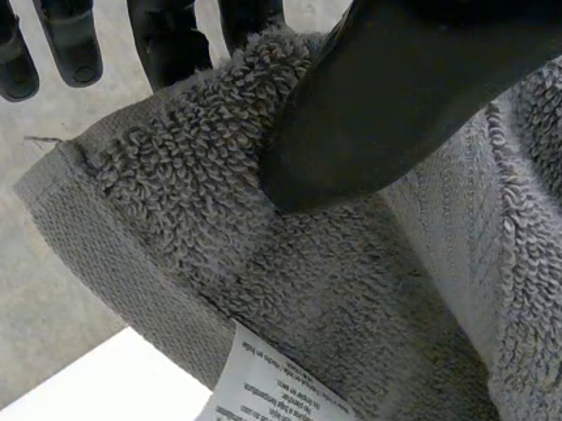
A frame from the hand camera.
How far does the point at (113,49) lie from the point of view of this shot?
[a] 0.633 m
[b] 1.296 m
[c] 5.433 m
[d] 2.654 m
a
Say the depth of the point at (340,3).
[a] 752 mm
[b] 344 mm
a
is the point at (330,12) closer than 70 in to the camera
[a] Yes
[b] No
a
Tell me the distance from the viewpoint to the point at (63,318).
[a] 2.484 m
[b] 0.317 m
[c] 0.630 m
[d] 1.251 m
c
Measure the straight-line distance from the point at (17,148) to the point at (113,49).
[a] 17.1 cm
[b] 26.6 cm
a
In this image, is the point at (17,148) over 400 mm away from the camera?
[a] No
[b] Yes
b
